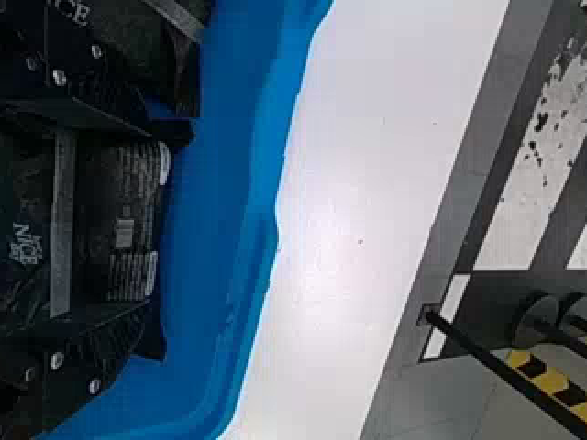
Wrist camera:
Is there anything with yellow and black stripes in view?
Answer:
Yes, there is a yellow-and-black striped piece at the lower right.
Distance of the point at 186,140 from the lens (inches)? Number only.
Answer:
7.3
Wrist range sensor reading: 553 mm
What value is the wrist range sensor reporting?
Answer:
The wrist range sensor is reporting 553 mm.
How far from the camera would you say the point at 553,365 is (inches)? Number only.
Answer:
79.2
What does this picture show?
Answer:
Dark packets with pale printing sit in a blue container on the left, next to a white surface, with a grey floor, black rods and yellow-and-black stripes on the right.
